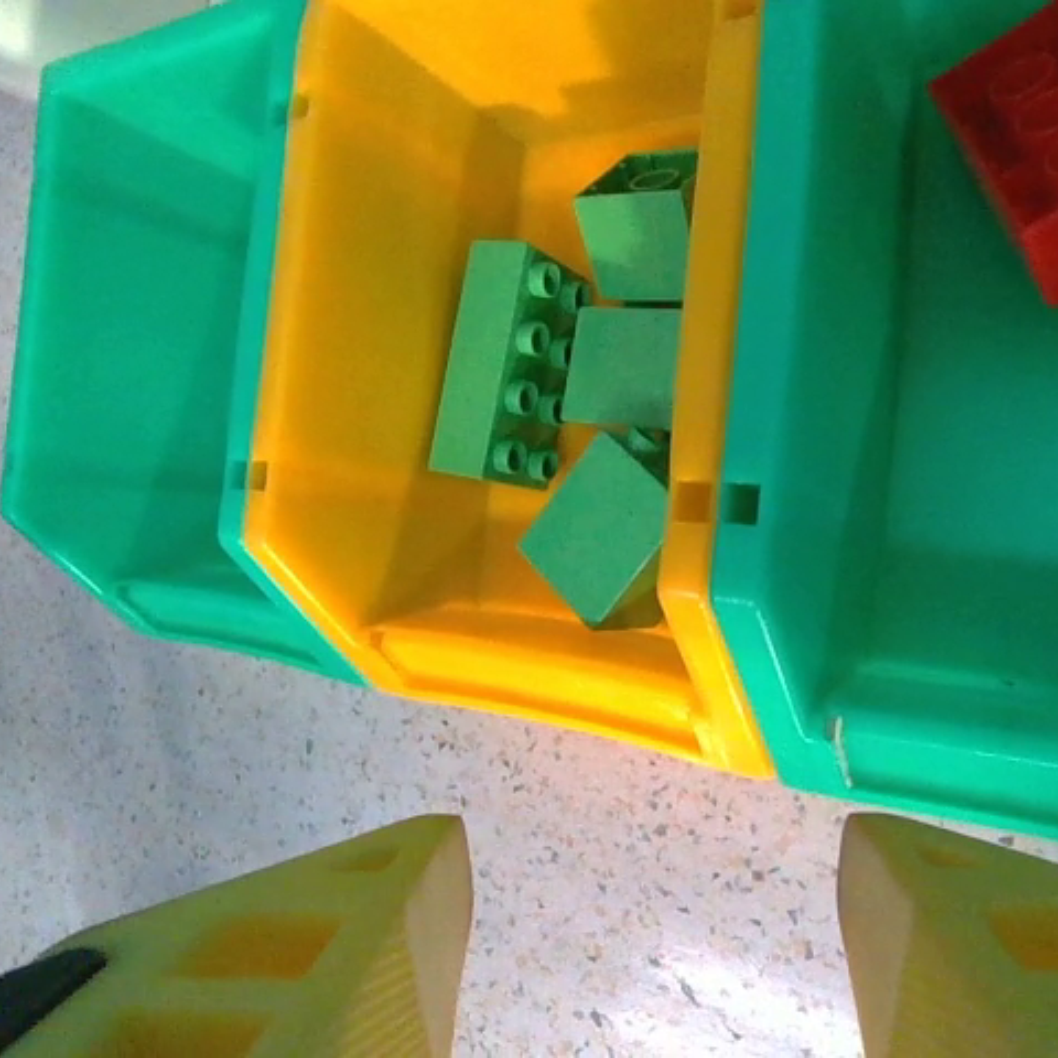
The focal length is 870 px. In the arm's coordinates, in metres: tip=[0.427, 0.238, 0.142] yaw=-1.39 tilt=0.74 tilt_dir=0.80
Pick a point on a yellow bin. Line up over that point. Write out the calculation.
Yellow bin: at (351, 199)
Where the gripper would land: (857, 763)
Error right in the picture ≈ -0.112 m
Error up in the picture ≈ 0.133 m
Picture right, in the arm's axes = (cos(yaw), sin(yaw)) = (cos(-1.39), sin(-1.39)) = (0.180, -0.984)
Picture up, in the arm's axes = (-sin(yaw), cos(yaw)) = (0.984, 0.180)
Move = error right × picture right + error up × picture up = -0.112 × (0.180, -0.984) + 0.133 × (0.984, 0.180) = (0.111, 0.134) m
New position = tip + move = (0.427, 0.238) + (0.111, 0.134) = (0.538, 0.372) m
Length of the move = √(0.111² + 0.134²) = 0.174 m
Already lined up (within 0.02 m)? 0.174 ≥ 0.02, so no
